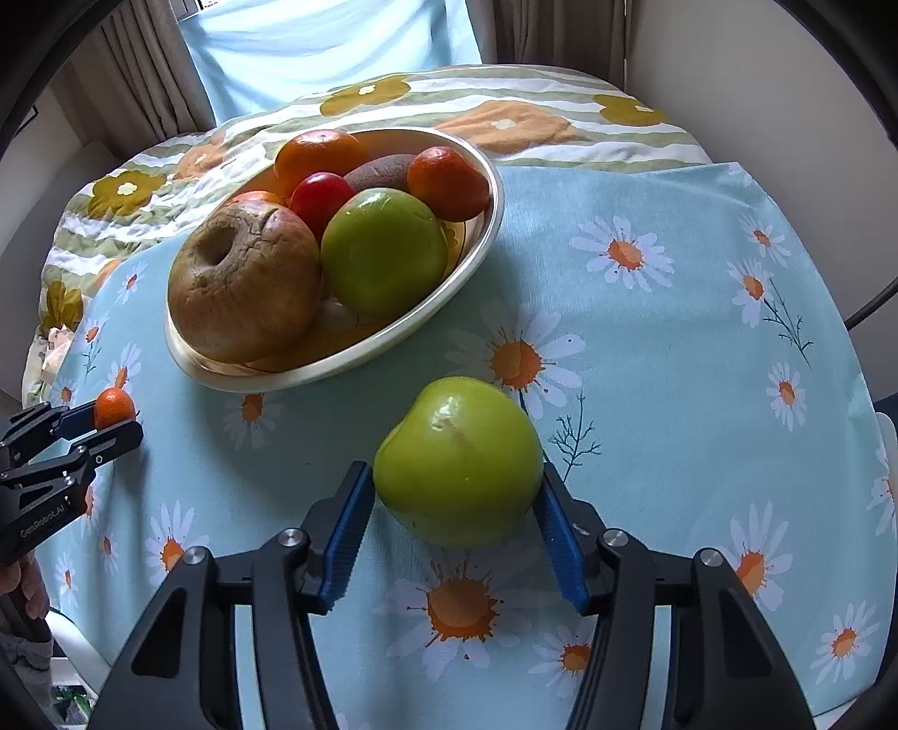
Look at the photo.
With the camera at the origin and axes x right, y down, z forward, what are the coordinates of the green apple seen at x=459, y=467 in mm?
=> (2, 21, 85)
